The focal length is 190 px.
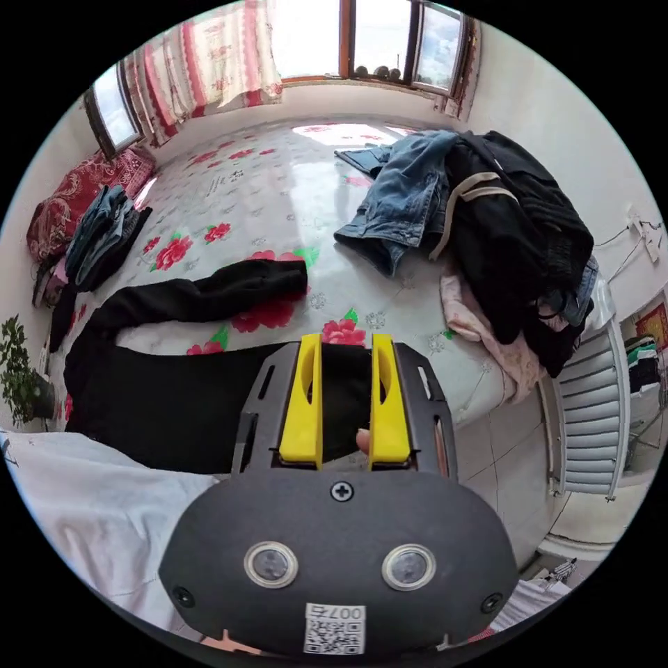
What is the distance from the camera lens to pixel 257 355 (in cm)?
32.1

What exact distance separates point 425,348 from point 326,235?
338 mm

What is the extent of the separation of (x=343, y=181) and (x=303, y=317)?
0.539 meters

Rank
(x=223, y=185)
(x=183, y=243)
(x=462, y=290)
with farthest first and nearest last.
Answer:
(x=223, y=185) > (x=183, y=243) > (x=462, y=290)

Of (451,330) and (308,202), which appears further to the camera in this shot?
(308,202)

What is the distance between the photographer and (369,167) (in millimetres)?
561

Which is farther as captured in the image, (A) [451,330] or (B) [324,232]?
(B) [324,232]

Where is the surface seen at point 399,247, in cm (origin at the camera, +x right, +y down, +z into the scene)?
(12.1, -16.8, 31.7)

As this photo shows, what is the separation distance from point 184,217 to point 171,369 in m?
0.578

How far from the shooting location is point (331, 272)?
0.388m

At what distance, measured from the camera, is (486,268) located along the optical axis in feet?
0.918

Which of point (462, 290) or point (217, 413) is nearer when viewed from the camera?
point (217, 413)

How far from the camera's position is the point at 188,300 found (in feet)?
1.122

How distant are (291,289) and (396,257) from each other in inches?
7.88

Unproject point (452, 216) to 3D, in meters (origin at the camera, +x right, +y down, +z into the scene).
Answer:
(0.265, -0.272, 0.329)

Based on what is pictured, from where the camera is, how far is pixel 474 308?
35.7cm

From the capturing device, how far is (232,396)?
30.0 centimetres

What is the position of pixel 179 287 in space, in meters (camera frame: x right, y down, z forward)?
(-0.338, -0.119, 0.344)

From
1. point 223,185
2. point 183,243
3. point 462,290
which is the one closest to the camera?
point 462,290

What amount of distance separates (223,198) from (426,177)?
0.651 m

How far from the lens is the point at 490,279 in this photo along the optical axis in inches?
10.97

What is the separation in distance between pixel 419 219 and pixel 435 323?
0.200 metres

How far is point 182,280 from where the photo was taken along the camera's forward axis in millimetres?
350
